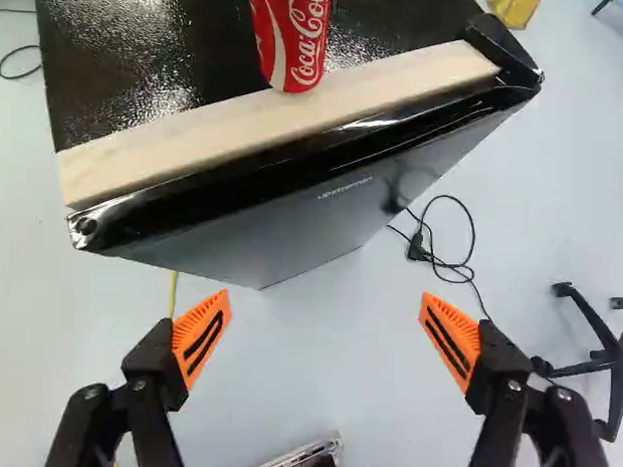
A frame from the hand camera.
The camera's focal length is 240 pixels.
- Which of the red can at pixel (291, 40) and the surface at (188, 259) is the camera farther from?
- the surface at (188, 259)
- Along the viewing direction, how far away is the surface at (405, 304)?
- 97.5 centimetres
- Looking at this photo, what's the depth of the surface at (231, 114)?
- 22.7 centimetres
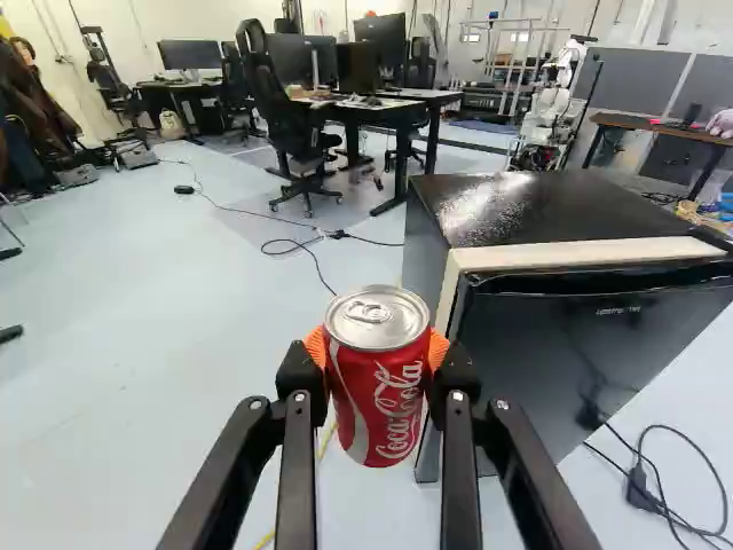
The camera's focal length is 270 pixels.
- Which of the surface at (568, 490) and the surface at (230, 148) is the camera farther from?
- the surface at (230, 148)
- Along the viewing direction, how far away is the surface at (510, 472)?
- 10.9 centimetres
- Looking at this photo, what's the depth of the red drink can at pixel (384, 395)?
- 13.2 centimetres
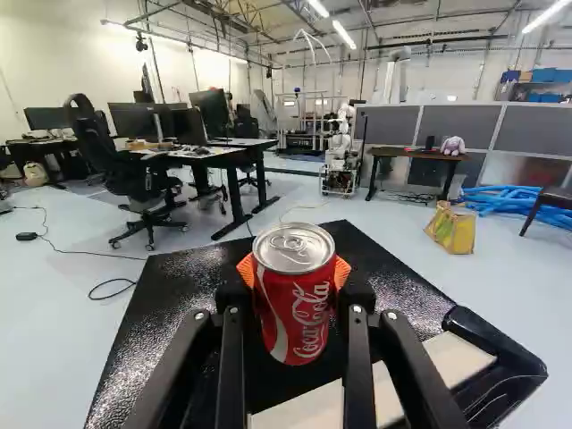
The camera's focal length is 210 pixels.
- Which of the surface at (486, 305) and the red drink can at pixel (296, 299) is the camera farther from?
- the surface at (486, 305)
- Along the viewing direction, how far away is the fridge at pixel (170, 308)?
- 32.7 centimetres
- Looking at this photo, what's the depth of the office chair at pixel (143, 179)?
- 169.2 centimetres
